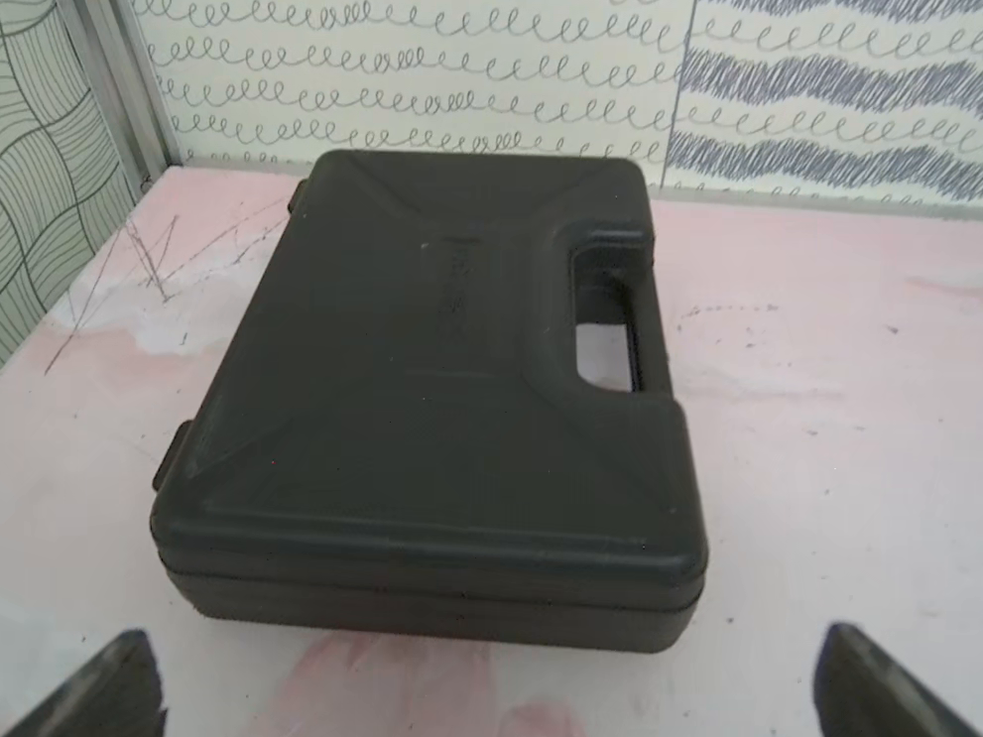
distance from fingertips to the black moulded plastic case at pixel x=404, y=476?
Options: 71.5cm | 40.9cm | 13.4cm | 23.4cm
13.4cm
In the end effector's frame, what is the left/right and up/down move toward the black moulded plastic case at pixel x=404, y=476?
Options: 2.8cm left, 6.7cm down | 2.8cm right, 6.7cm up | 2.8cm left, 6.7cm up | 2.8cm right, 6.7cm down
2.8cm left, 6.7cm down
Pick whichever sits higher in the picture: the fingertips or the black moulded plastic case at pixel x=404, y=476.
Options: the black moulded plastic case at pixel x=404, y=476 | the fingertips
the black moulded plastic case at pixel x=404, y=476
